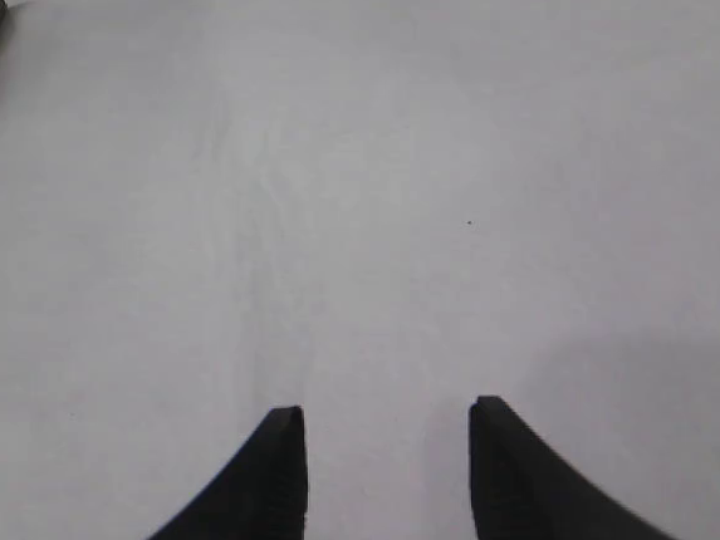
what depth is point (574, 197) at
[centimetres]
It's about 23.8 cm away.
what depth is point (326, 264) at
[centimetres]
It's about 25.1 cm away.
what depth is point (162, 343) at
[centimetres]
It's about 25.4 cm away.
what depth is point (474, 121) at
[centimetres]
It's about 27.0 cm away.
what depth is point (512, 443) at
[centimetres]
It's about 9.4 cm away.
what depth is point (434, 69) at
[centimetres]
It's about 29.3 cm away.
